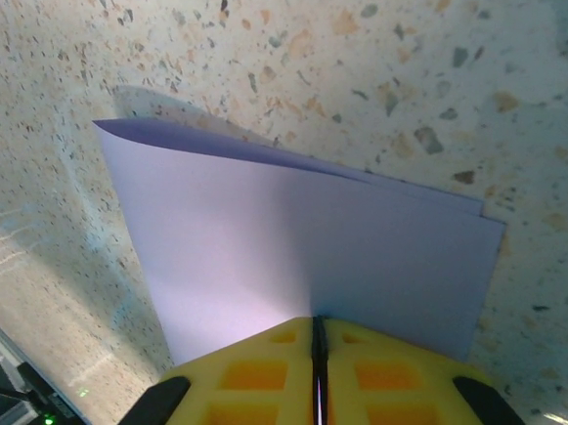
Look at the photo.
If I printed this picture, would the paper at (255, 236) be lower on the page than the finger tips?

No.

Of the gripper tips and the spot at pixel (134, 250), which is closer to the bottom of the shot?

The gripper tips.

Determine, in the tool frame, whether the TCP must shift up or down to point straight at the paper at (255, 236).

Up.

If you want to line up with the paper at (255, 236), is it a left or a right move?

Left.

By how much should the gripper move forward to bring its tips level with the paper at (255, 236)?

7 millimetres.

